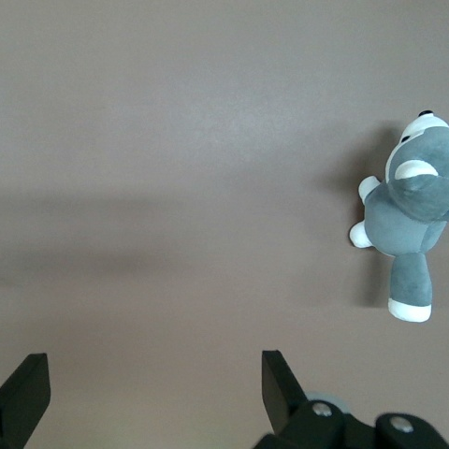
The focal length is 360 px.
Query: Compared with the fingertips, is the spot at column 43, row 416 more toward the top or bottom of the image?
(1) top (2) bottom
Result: (2) bottom
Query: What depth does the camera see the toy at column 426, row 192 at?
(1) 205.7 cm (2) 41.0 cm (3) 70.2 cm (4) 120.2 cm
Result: (2) 41.0 cm
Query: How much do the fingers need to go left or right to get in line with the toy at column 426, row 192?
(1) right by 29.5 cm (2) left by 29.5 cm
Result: (1) right by 29.5 cm
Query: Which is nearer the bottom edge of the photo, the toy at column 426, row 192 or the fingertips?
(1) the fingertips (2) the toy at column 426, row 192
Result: (1) the fingertips
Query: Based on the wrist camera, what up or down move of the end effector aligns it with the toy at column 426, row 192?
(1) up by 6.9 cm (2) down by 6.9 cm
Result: (1) up by 6.9 cm
